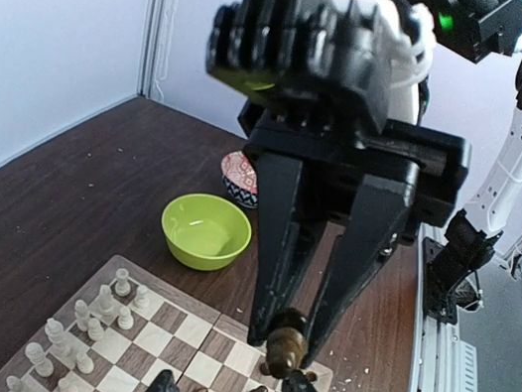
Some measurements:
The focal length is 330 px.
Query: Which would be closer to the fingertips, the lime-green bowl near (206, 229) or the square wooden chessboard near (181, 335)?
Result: square wooden chessboard
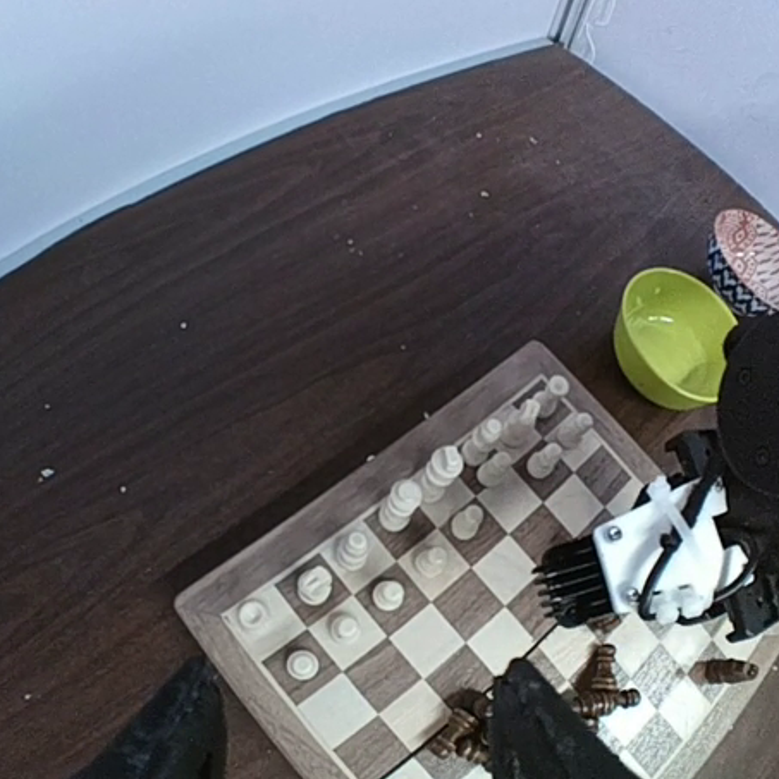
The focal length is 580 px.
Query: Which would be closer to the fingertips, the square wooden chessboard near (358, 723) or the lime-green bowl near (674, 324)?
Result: square wooden chessboard
